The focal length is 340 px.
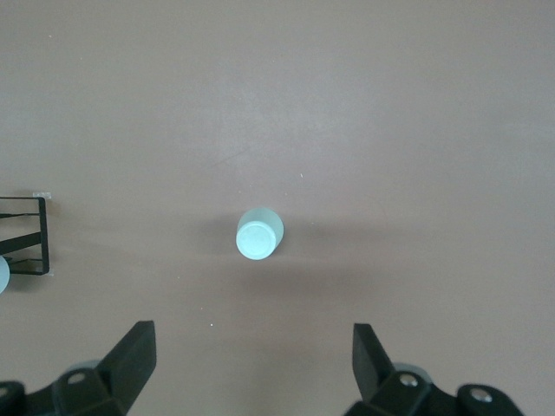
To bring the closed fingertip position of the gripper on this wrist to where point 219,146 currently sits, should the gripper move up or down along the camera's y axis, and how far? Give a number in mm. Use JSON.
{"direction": "up", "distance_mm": 160}

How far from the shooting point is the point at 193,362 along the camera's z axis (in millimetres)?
590

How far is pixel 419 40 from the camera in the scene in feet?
1.680

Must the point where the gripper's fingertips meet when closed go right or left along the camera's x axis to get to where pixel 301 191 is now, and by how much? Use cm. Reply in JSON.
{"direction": "right", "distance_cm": 4.6}

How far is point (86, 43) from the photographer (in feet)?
1.716

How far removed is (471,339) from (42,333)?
74.9 centimetres

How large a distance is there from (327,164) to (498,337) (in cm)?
42.0

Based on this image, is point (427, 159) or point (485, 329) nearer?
point (427, 159)

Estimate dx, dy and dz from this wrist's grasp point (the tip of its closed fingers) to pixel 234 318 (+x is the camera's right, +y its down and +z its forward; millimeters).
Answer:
(-67, 128, 414)

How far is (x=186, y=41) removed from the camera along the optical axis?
52.0 centimetres

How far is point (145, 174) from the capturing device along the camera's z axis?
54.9 centimetres

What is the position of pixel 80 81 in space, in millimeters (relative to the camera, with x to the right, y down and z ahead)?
(-319, -205, 531)

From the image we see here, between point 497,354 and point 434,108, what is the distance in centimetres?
43.3

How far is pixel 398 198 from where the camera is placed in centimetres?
54.4

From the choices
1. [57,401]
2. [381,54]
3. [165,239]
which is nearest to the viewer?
[57,401]

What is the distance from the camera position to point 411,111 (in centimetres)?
52.6

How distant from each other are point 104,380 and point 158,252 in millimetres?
476

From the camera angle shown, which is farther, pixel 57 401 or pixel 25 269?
pixel 25 269

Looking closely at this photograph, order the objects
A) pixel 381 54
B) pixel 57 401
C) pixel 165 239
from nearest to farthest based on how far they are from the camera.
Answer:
pixel 57 401
pixel 381 54
pixel 165 239

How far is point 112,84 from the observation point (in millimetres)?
530

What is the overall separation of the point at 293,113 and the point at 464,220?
0.328 m

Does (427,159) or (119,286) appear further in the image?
(119,286)

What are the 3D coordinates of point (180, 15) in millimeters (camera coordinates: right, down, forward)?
(-153, -301, 515)

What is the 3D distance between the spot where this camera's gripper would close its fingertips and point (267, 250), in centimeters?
31.4

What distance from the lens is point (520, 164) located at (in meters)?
0.533

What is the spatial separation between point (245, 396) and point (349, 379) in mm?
188

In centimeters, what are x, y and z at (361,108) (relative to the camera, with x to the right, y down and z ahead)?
(12.8, -15.9, 52.7)
